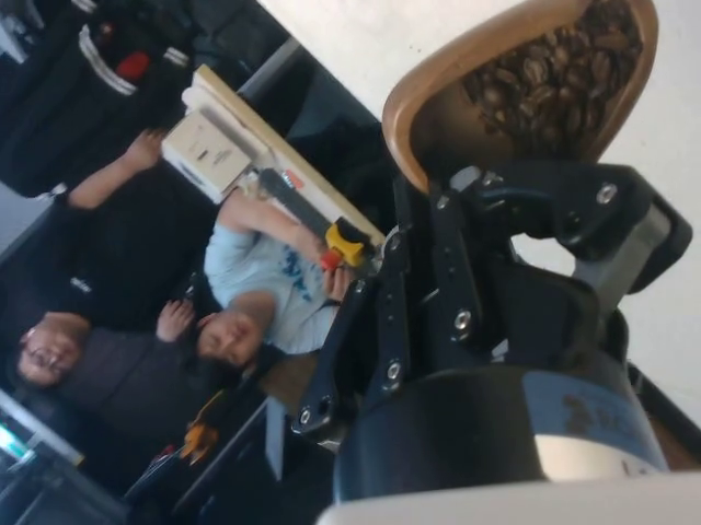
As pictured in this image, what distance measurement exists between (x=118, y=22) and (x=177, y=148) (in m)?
1.239

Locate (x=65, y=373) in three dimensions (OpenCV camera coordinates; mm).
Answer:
(-903, 312, 2104)

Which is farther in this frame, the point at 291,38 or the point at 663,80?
the point at 291,38

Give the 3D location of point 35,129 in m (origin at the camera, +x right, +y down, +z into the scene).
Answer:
(-1.014, -0.462, 2.145)

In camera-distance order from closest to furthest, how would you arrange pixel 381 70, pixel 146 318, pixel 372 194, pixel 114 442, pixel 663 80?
pixel 663 80 → pixel 381 70 → pixel 372 194 → pixel 146 318 → pixel 114 442

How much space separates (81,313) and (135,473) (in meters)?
2.422

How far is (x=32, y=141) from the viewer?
2.152 m

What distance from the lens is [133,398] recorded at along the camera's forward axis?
4.145 metres

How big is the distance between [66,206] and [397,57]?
1614 millimetres

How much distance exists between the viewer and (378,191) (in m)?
1.563

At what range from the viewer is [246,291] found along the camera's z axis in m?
1.950

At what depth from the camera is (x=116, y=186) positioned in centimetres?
194.6

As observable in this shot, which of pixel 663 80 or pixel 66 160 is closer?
pixel 663 80

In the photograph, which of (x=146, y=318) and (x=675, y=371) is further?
(x=146, y=318)

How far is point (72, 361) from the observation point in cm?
209.6

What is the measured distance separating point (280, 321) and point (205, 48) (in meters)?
1.040

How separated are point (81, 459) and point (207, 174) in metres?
3.132

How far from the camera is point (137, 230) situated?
6.506ft

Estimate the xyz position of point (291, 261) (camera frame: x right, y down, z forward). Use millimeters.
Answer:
(-184, -37, 1986)

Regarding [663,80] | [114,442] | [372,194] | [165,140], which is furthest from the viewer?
[114,442]

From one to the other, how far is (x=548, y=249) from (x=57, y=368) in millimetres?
1789

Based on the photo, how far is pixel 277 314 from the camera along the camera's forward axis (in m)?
1.974

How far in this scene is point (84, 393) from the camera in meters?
4.101
